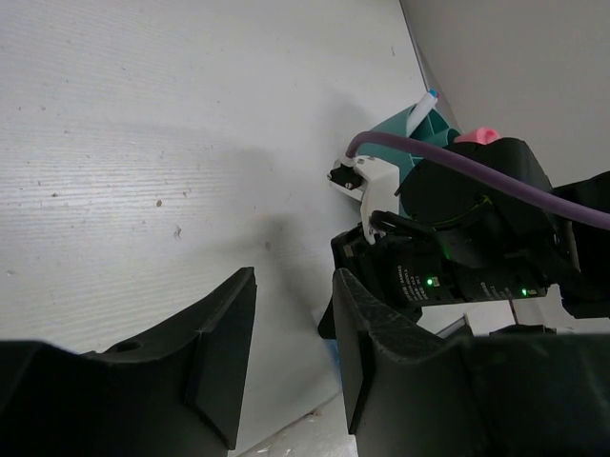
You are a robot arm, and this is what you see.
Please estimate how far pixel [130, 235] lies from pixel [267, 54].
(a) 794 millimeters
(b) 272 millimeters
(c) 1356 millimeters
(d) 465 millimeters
(b)
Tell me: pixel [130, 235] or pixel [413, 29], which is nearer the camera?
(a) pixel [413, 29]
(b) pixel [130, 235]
(b)
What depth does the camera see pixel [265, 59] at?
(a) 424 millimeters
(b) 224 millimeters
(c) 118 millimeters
(a)
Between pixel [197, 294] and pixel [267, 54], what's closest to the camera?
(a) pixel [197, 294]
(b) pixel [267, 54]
(a)
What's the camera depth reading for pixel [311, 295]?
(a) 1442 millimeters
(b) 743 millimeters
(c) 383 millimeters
(c)
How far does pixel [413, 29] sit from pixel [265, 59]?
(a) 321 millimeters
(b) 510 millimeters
(b)
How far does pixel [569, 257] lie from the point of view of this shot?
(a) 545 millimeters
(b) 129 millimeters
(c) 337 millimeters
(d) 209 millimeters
(d)
